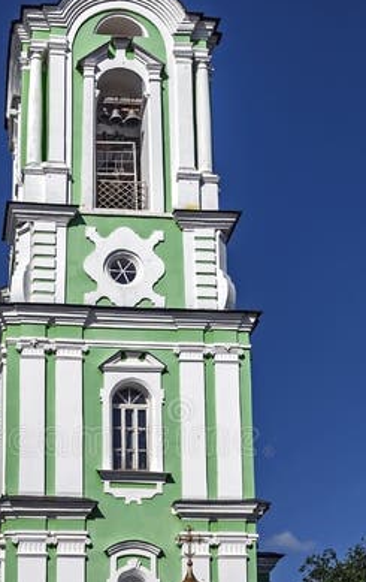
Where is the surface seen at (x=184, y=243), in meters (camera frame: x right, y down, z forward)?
(0.02, -0.98, 25.53)

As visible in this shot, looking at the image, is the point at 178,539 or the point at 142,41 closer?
the point at 178,539

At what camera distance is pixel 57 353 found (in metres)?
23.9

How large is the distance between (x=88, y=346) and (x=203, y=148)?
5.33 m

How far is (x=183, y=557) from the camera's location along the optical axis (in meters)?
23.0

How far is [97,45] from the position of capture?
27170 millimetres

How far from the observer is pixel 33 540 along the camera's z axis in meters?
22.3

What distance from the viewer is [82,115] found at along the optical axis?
86.8 feet

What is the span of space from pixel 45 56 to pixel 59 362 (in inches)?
282

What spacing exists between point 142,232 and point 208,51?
16.1 feet

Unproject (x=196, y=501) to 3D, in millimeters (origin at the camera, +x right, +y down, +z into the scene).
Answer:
(269, 4073, 23181)

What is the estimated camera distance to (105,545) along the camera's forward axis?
2274cm

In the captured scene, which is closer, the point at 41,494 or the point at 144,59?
the point at 41,494

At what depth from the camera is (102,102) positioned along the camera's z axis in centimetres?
2766

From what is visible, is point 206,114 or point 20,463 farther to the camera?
point 206,114

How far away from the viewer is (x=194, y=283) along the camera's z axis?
82.7 ft

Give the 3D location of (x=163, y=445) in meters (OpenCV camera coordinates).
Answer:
(-0.38, 3.04, 23.76)

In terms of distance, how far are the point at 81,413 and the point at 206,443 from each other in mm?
2567

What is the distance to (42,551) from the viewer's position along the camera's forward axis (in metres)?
22.3

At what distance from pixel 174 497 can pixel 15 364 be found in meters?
4.07

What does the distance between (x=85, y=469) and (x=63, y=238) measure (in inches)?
191
